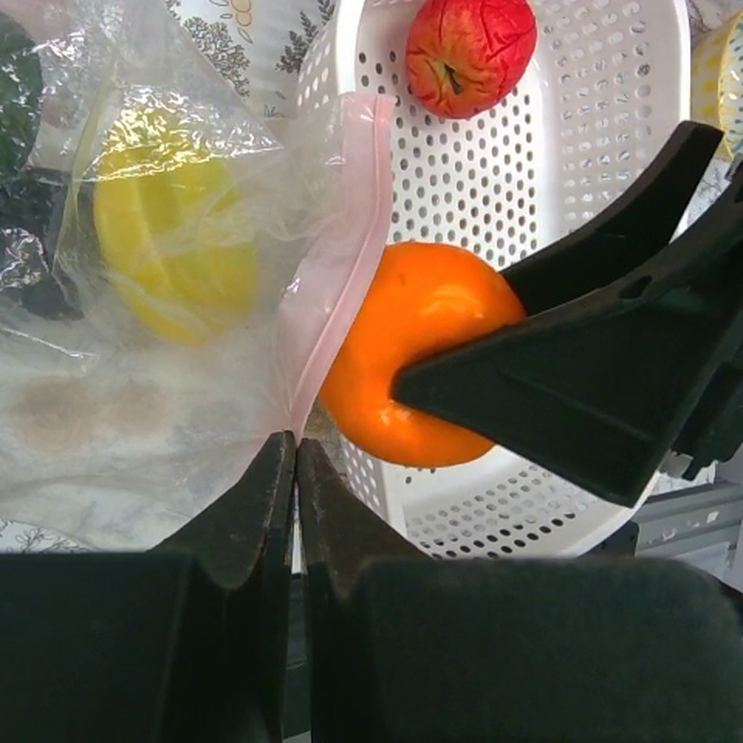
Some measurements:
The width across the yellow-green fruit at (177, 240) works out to 6 cm.
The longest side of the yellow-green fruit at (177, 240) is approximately 11 cm.
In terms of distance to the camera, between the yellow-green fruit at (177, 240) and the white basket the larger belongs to the white basket.
